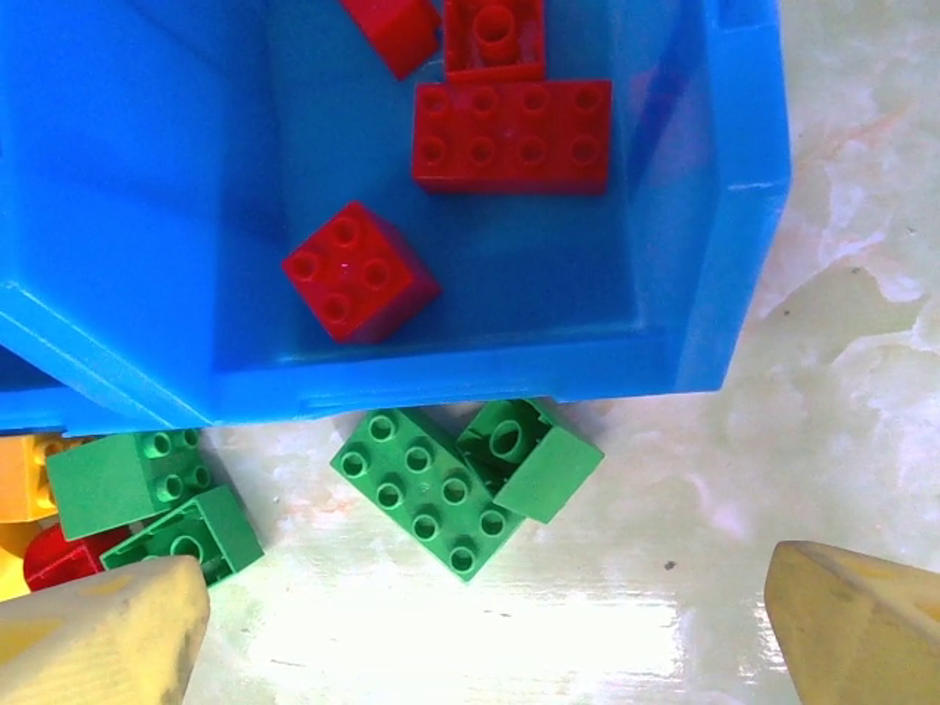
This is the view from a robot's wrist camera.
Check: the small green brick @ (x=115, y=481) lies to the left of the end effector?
Yes
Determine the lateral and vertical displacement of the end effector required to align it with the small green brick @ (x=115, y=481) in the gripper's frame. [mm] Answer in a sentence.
The sideways and vertical offset from the gripper's axis to the small green brick @ (x=115, y=481) is 129 millimeters to the left and 53 millimeters down.
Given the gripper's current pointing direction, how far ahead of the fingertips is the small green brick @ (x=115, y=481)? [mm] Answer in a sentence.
Projected onto the approach axis, the distance from the fingertips to the small green brick @ (x=115, y=481) comes to 94 millimeters.
